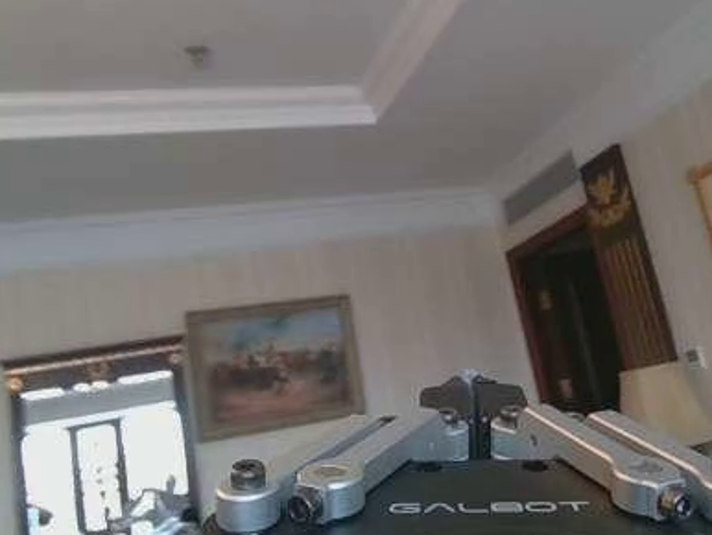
- Which is closer to the camera if you compare the surface at (576, 224) and the surface at (707, 135)?
A. the surface at (576, 224)
B. the surface at (707, 135)
- B
- The surface at (427, 56) or the surface at (362, 176): which one is farther away from the camera?
A. the surface at (362, 176)
B. the surface at (427, 56)
- A
- Is distance camera to the surface at (552, 268) smaller than 5 m?
A. No
B. Yes
- B
- Compute the depth of the surface at (572, 275) in camera coordinates.
A. 12.53 m
B. 22.39 m
C. 7.01 m
D. 3.92 m
- D
